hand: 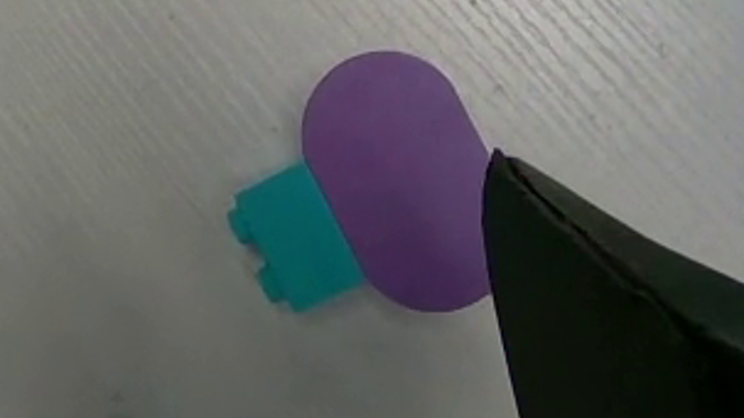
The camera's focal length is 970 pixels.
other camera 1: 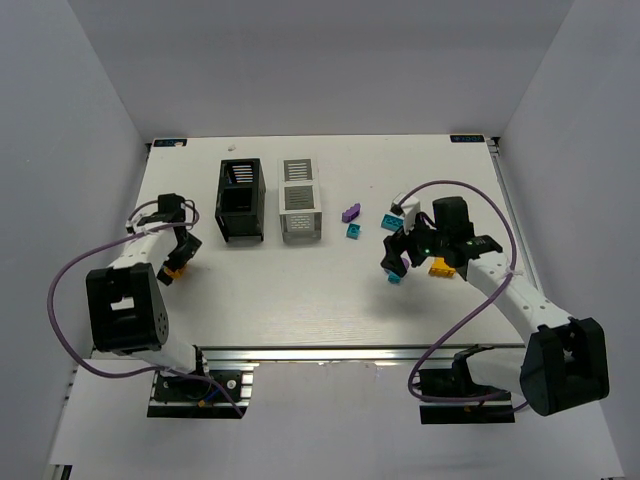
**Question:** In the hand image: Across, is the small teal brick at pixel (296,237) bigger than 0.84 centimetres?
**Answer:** Yes.

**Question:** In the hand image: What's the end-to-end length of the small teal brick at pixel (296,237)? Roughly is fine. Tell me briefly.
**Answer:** Maybe 3 centimetres.

